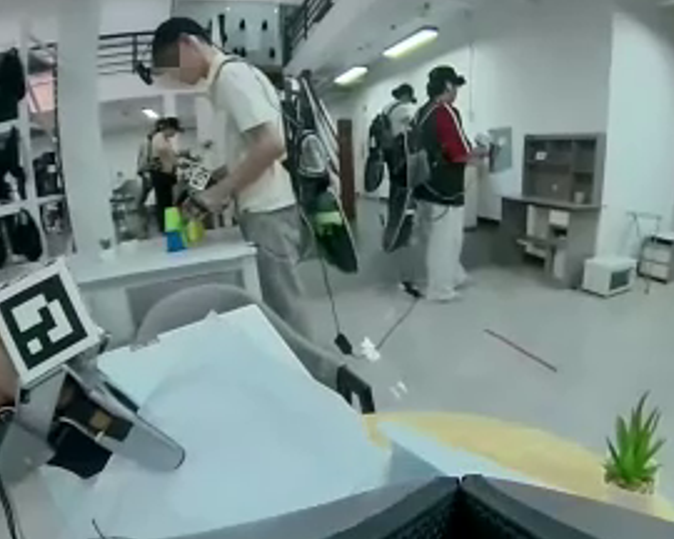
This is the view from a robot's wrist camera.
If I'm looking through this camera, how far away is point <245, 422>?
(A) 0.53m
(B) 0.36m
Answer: B
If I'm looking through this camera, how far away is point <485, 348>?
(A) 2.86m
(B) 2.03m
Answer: B
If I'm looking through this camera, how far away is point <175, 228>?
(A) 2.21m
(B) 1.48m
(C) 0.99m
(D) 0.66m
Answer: B
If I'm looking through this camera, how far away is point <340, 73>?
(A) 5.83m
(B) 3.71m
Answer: A
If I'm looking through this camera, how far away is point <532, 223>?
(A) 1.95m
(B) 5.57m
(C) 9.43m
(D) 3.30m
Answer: D
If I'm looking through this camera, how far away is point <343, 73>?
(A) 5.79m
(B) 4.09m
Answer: A
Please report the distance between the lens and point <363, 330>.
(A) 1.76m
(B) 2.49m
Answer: B
